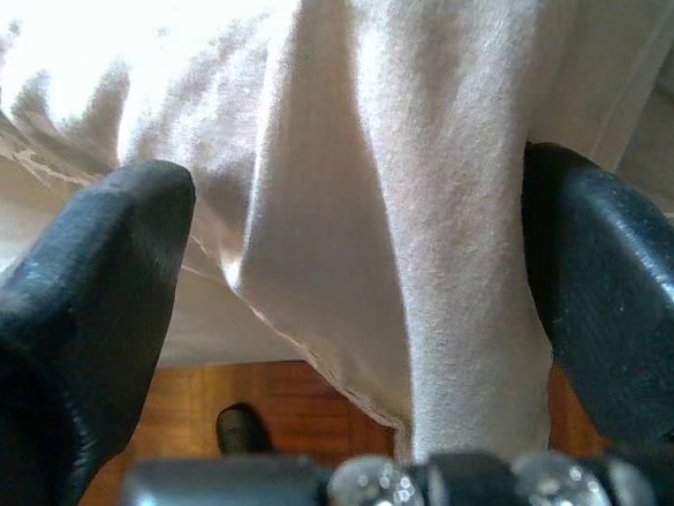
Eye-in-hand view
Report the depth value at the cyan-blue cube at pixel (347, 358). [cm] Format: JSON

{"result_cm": null}

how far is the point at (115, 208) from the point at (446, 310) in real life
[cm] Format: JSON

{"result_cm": 5}

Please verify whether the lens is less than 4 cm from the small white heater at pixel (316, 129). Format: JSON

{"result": null}

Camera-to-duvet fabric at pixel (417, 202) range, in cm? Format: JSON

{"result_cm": 7}

